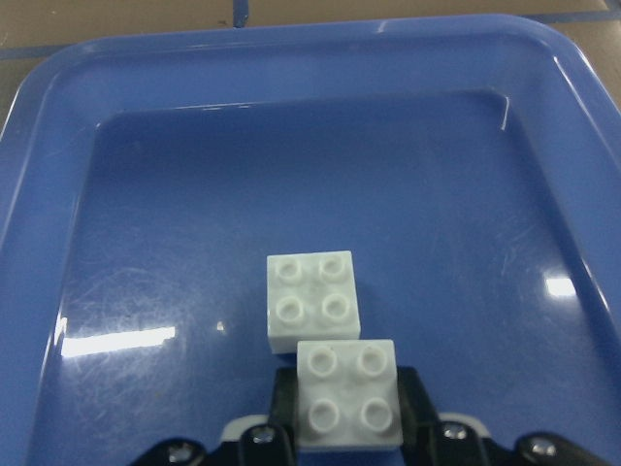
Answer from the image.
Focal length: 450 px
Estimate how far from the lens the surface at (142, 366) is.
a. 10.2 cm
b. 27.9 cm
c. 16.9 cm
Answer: c
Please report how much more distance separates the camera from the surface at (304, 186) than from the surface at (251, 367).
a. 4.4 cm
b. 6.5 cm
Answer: a
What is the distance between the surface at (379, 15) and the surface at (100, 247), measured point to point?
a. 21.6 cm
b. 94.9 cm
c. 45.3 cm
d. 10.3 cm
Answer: a
